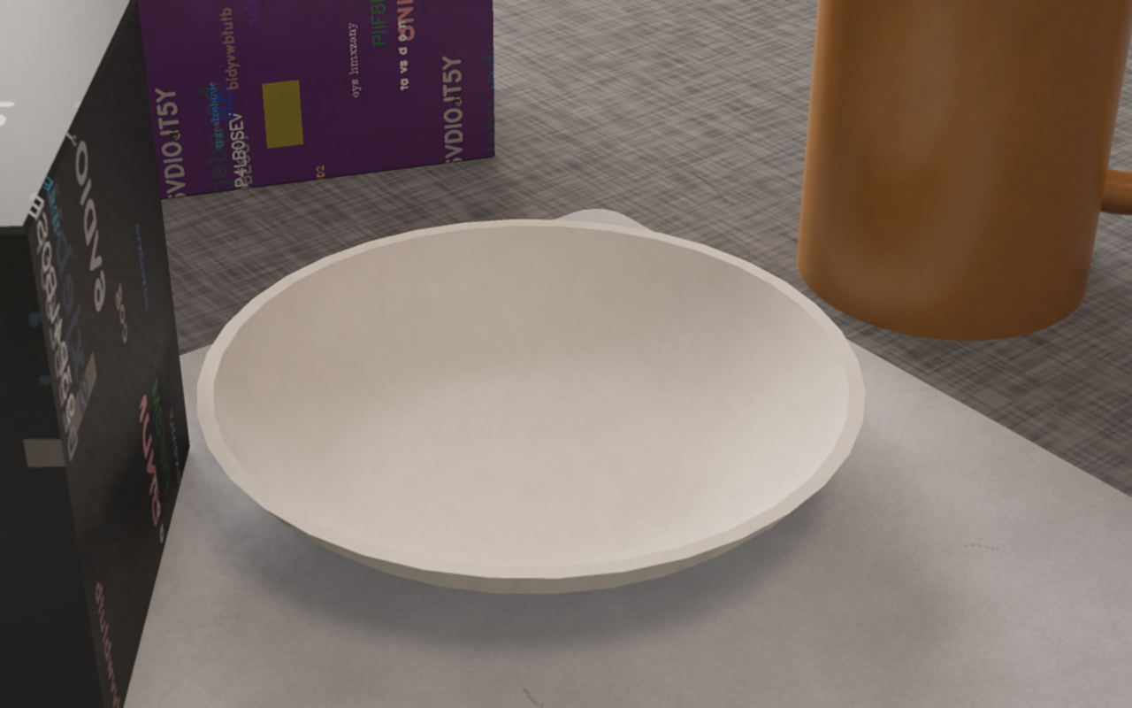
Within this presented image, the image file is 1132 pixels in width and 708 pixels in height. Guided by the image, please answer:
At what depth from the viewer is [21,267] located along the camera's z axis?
247 millimetres

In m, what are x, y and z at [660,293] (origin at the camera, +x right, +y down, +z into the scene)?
(0.020, -0.013, 0.391)

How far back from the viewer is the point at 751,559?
33.8cm

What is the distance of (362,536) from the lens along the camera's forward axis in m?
0.330

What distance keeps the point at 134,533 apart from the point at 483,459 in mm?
73

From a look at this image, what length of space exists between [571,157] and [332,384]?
5.27 inches

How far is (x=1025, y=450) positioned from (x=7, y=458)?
200 mm

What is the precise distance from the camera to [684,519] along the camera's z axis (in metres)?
0.341

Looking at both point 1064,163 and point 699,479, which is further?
point 1064,163

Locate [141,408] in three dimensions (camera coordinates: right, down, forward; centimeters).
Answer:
(-7.3, 0.9, 31.8)

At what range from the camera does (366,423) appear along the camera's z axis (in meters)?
0.367

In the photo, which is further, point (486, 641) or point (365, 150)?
point (365, 150)

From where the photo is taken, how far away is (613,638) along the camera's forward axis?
1.047ft

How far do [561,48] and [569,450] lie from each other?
215 millimetres

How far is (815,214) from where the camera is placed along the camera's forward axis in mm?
415

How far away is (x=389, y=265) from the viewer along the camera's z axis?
0.391m
